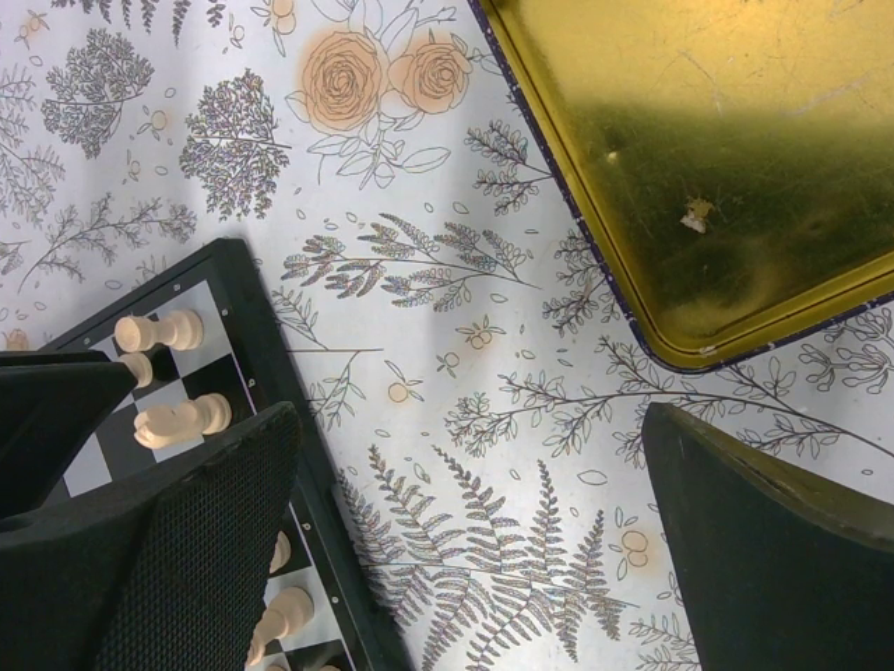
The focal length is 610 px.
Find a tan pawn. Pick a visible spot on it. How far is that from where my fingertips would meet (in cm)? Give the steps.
Where the fingertips would meet: pixel (473, 417), depth ≈ 14.9 cm
Tan pawn: pixel (176, 329), depth ≈ 24.9 cm
Ahead = object depth − fingertip depth = 24.9 − 14.9 = 10.0 cm
Right of the fingertips ≈ -12.3 cm
Down from the fingertips ≈ -2.4 cm
Total distance = √(ahead² + right² + down²) = √(10.0² + (-12.3)² + (-2.4)²) = 16.0 cm
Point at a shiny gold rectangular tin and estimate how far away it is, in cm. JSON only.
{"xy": [834, 129], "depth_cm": 18.1}
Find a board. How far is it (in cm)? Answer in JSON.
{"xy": [238, 366], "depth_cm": 25.2}
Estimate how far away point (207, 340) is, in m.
0.257
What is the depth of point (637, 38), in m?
0.199
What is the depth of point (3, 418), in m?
0.205
